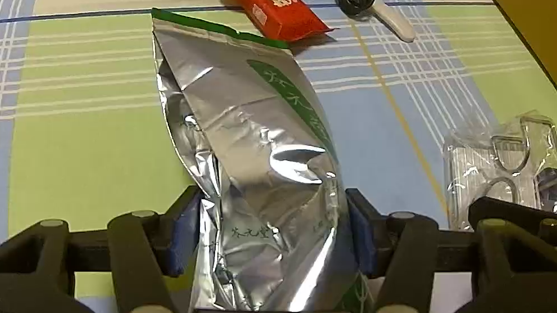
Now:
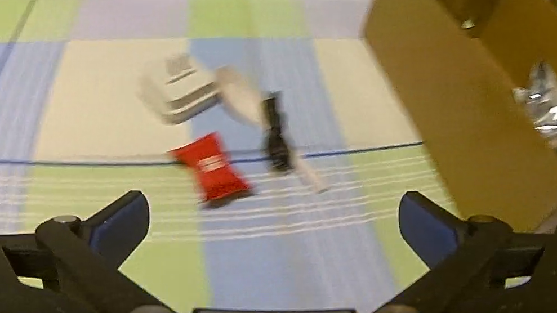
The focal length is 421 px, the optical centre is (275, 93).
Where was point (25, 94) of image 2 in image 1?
out of view
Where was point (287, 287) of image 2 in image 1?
[398, 152]
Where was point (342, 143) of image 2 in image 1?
out of view
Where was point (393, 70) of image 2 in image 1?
out of view
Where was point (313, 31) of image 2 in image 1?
out of view
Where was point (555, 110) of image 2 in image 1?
out of view
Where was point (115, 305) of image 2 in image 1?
on the gripper
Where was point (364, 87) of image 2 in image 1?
out of view
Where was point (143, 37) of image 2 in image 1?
out of view
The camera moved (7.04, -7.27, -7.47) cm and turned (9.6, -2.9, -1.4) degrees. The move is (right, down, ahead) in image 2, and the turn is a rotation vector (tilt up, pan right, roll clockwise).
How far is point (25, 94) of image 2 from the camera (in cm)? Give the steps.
Same point in image 1: out of view, so can't triangulate
Depth by eye ~ 37.6 cm
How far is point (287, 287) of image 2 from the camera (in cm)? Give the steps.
Same point in image 1: (398, 152)
Lens distortion: too large to triangulate
Depth by eye ~ 29.1 cm
